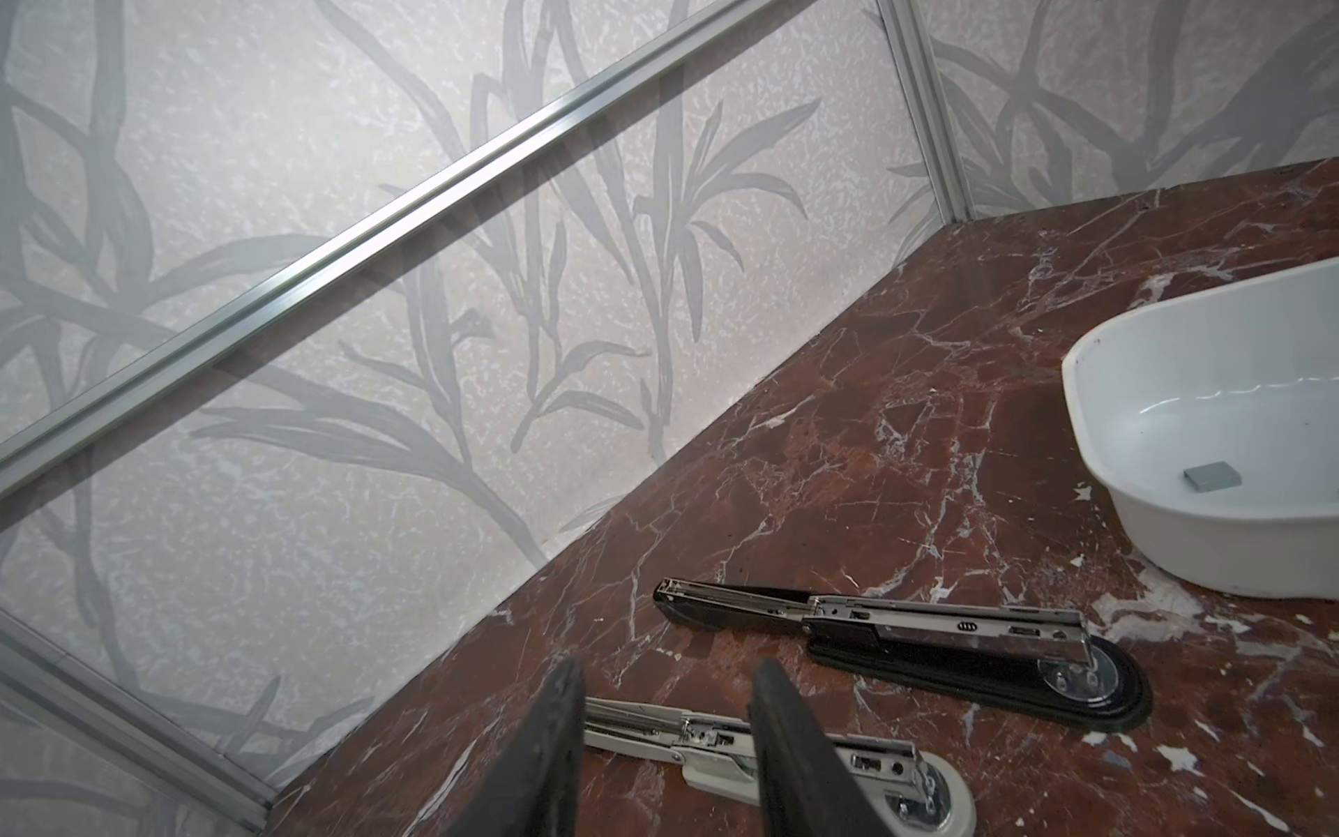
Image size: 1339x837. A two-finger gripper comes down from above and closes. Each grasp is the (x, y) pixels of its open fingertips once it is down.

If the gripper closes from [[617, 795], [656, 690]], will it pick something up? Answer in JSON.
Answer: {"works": true}

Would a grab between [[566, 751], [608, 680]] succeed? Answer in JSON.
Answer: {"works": false, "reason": "misses"}

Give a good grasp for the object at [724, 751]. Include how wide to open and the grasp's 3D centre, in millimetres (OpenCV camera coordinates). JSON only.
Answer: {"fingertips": [[663, 815], [693, 695]], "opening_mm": 66, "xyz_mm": [8, 199, 298]}

